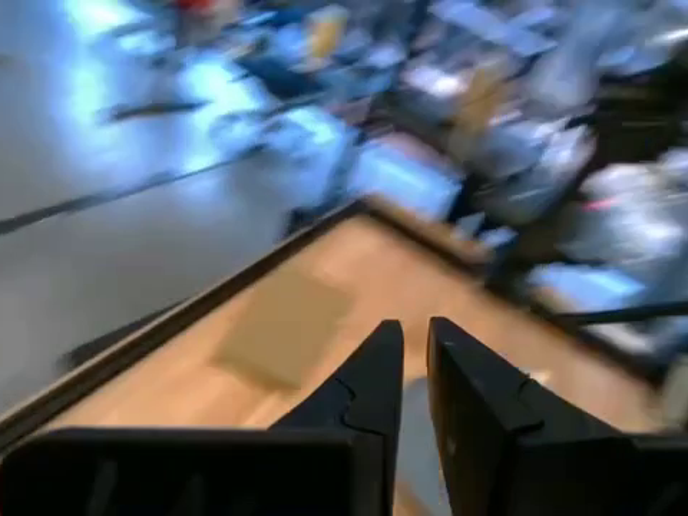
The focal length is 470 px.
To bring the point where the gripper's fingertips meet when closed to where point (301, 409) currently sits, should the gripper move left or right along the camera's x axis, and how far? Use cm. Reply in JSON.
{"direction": "left", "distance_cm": 2.3}

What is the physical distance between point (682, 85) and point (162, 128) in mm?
3105

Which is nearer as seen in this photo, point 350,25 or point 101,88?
point 350,25

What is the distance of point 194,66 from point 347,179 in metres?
2.094

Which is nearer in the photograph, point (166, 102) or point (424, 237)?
point (424, 237)

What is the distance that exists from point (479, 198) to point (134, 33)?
3767mm

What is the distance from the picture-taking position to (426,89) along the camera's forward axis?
4.755ft

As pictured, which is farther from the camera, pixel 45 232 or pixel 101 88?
pixel 101 88

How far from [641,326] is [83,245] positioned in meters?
1.966

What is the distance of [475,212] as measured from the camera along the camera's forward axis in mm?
1256

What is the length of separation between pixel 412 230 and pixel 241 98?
3090 mm

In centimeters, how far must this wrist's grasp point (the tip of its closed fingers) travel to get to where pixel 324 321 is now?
61.8

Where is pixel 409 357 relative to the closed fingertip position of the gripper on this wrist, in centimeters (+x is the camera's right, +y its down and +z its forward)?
(8.7, 13.8, 62.4)

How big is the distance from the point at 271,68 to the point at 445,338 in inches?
129.77

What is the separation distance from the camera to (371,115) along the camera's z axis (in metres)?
1.370

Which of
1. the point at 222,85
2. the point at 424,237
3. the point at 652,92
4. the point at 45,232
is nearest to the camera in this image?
the point at 652,92

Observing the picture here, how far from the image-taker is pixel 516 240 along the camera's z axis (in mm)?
919

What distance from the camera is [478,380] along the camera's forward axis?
0.234 feet

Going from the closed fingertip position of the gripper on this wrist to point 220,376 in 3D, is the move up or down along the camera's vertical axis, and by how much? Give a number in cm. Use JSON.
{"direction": "down", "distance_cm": 12.8}

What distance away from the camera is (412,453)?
1.890 feet

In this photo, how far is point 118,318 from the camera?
1.680 m

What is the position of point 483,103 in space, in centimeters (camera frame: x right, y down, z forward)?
(43.4, -47.7, 141.4)

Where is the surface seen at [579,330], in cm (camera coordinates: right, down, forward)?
(49.6, 15.2, 93.9)

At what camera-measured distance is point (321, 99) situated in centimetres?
322.0

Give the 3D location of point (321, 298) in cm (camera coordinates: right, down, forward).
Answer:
(-3.4, 6.6, 75.4)

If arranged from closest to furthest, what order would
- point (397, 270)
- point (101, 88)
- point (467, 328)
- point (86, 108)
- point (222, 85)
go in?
point (467, 328) → point (397, 270) → point (86, 108) → point (101, 88) → point (222, 85)

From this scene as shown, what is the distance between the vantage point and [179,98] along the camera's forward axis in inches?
138.38
